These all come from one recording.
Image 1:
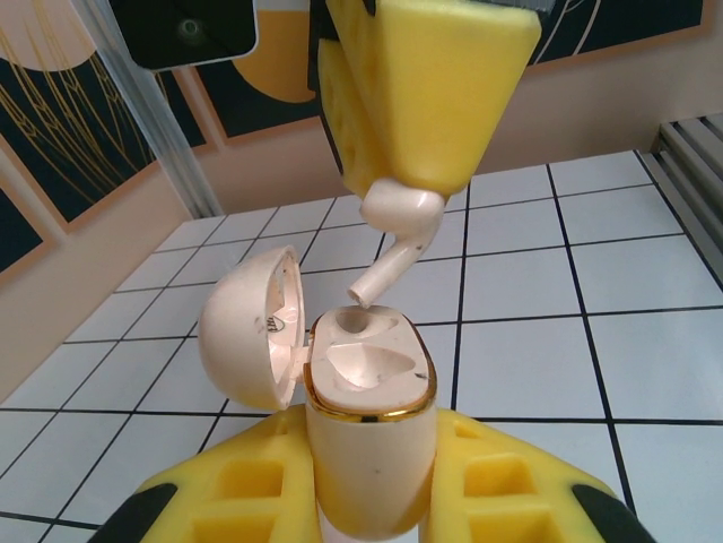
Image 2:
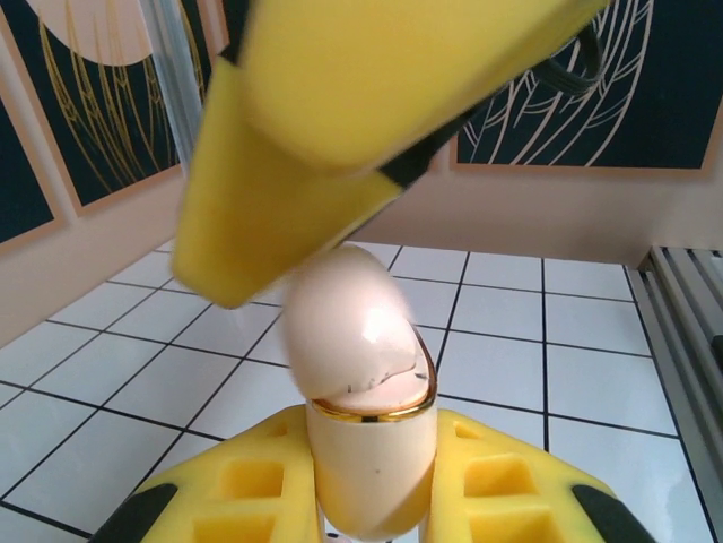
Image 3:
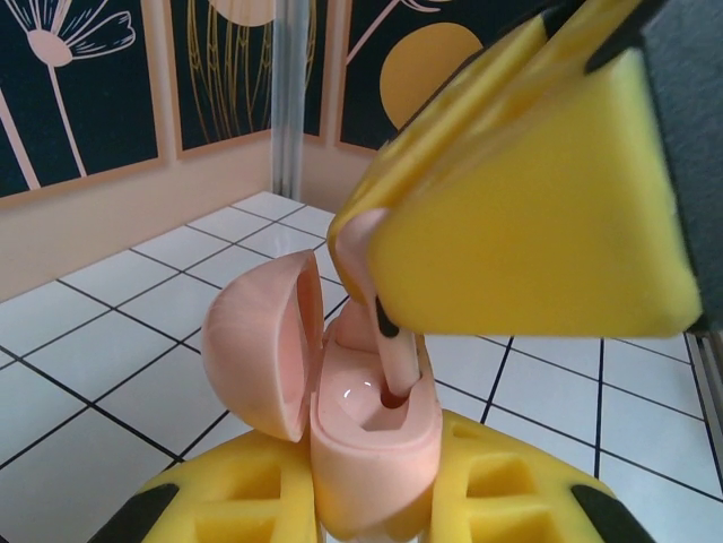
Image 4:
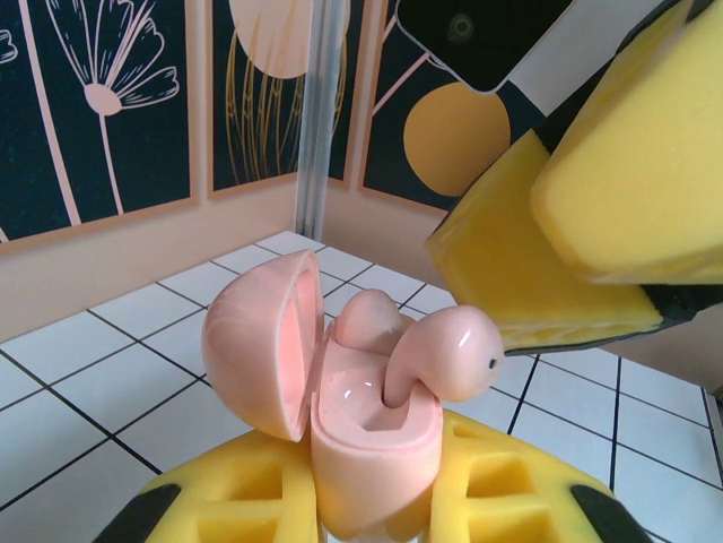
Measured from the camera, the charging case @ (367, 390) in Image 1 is 6.9 centimetres away.
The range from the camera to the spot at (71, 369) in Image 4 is 45.7 centimetres.
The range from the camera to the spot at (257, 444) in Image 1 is 7.3 centimetres.
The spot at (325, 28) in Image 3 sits 72.5 centimetres from the camera.
